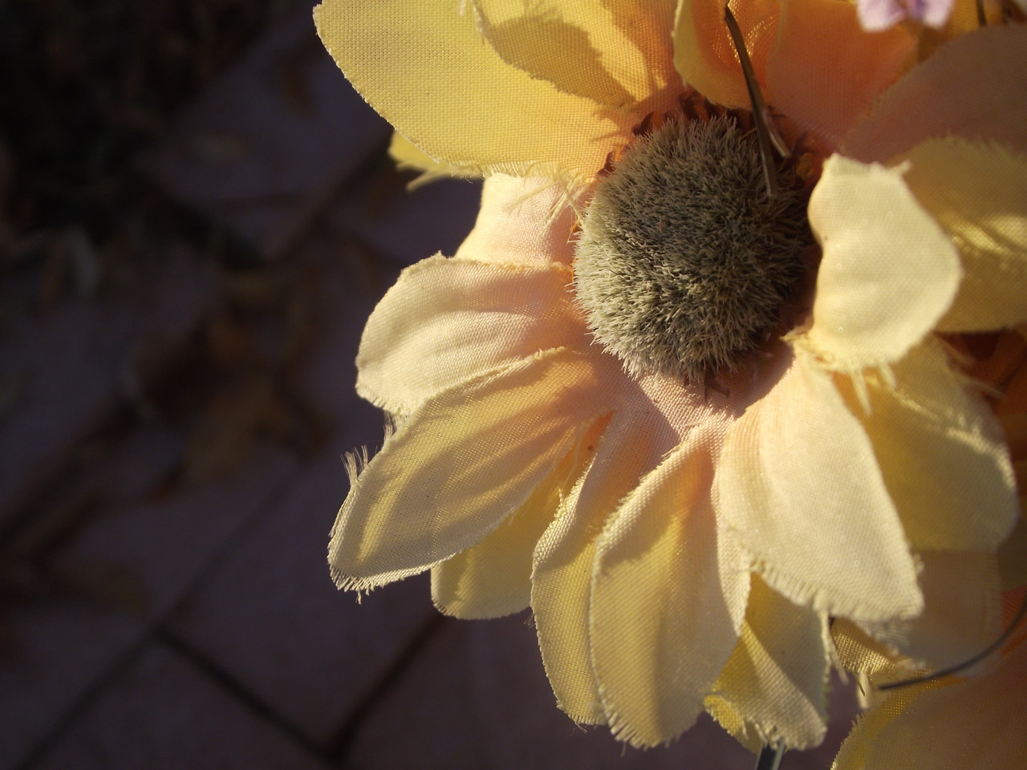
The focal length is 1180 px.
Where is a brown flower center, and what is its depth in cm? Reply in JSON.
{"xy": [689, 250], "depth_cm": 11.3}
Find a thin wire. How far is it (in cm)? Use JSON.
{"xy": [757, 106], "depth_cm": 10.3}
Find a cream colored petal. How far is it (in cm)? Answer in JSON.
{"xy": [586, 523], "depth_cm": 11.8}
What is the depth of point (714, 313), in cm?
11.3
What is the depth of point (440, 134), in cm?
12.1
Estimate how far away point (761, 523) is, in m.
0.10
